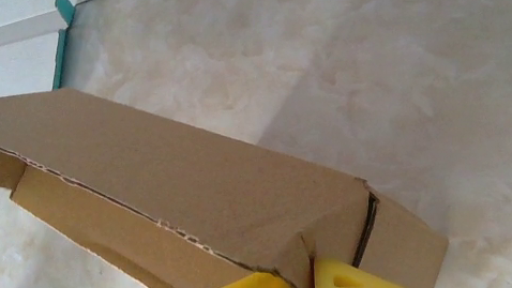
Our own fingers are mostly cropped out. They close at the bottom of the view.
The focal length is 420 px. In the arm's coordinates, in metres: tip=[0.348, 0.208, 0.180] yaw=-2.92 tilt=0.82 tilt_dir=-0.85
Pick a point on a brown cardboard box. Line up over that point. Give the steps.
Brown cardboard box: pixel (191, 209)
Where the gripper would land: (432, 252)
Offset right in the picture ≈ -0.024 m
Offset up in the picture ≈ 0.017 m
Picture right, in the arm's axes = (cos(yaw), sin(yaw)) = (cos(-2.92), sin(-2.92)) = (-0.976, -0.220)
Picture up, in the arm's axes = (-sin(yaw), cos(yaw)) = (0.220, -0.976)
Move = offset right × picture right + offset up × picture up = -0.024 × (-0.976, -0.220) + 0.017 × (0.220, -0.976) = (0.027, -0.011) m
Goal = tip + move = (0.348, 0.208) + (0.027, -0.011) = (0.375, 0.197) m
Distance to move = √(0.027² + (-0.011)²) = 0.029 m
Lined up before moving (within 0.02 m)? 0.029 ≥ 0.02, so no
